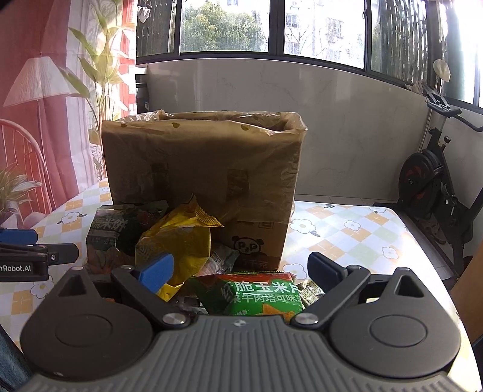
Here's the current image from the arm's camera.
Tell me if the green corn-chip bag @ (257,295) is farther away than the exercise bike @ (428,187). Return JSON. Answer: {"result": false}
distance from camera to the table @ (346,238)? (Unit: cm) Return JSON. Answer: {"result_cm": 42.5}
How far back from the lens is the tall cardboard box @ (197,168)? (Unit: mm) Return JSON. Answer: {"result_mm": 280}
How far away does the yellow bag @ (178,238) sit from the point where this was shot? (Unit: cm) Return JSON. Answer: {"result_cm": 20.8}
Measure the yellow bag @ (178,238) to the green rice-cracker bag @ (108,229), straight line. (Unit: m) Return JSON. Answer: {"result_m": 0.131}
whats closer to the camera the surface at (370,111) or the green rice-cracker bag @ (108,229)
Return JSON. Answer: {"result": "green rice-cracker bag @ (108,229)"}
